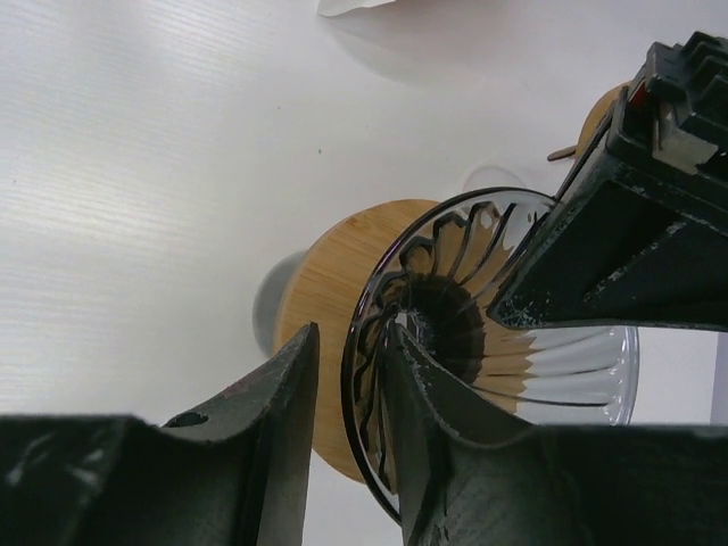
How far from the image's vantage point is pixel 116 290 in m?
0.26

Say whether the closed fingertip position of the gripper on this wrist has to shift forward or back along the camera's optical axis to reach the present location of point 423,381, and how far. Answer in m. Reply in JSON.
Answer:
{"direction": "back", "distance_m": 0.052}

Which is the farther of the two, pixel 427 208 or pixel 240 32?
pixel 240 32

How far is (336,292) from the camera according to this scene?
6.34 inches

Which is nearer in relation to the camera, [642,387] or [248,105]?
[248,105]

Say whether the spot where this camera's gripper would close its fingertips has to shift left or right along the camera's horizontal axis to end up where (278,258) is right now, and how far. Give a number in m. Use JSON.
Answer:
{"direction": "left", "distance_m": 0.054}

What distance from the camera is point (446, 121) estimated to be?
1.165ft

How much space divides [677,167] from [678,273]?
0.04 metres

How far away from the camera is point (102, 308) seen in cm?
26.0

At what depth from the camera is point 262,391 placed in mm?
90

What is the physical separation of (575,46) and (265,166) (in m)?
0.32

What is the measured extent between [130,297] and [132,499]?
0.870ft

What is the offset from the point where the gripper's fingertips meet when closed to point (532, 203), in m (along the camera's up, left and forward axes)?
(0.045, -0.061, 0.003)

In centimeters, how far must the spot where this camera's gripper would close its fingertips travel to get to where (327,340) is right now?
1.3

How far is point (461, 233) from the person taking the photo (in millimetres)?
155

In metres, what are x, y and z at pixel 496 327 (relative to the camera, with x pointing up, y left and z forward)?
(-0.021, -0.056, 0.188)

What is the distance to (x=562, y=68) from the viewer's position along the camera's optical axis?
0.41 metres

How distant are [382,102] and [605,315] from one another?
9.73 inches

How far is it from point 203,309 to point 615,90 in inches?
10.67

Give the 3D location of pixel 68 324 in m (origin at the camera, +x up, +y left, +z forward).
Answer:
(-0.028, 0.170, 0.254)

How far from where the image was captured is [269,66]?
300 millimetres

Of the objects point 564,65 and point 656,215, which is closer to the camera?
point 656,215

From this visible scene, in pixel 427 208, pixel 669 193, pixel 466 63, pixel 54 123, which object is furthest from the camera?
pixel 466 63

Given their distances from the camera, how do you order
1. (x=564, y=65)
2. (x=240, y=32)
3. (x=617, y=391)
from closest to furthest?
(x=617, y=391) → (x=240, y=32) → (x=564, y=65)

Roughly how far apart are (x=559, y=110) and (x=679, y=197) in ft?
1.14

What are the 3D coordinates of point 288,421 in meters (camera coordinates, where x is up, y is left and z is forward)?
(-0.026, 0.014, 0.080)

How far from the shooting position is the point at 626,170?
102 mm
